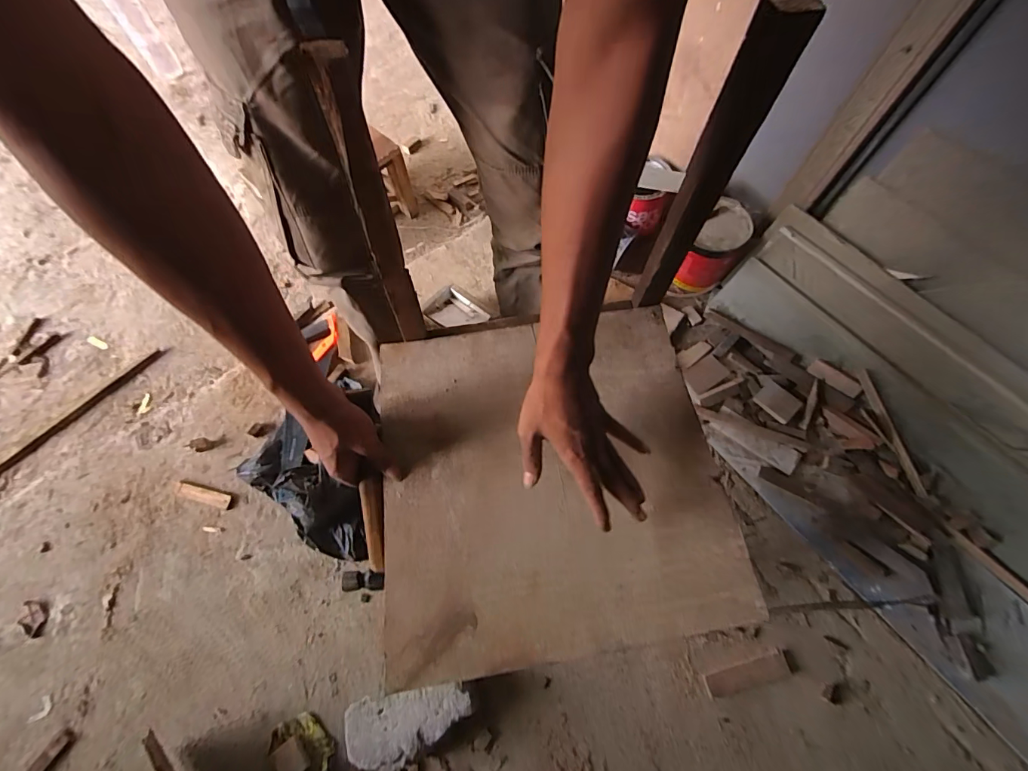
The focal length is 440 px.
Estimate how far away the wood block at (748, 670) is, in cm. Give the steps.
Edges: (707, 691), (791, 660)
Actual size ≈ 15.7 cm
Apparent size = √((791 − 707)² + (691 − 660)²) = 90 px
Depth = focal length × actual size ÷ apparent size = 440 × 15.7 ÷ 90 = 76.8 cm
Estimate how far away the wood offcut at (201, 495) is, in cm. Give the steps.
Edges: (176, 486), (234, 503)
Actual size ≈ 12.5 cm
Apparent size = √((234 − 176)² + (503 − 486)²) = 60 px
Depth = focal length × actual size ÷ apparent size = 440 × 12.5 ÷ 60 = 91.7 cm
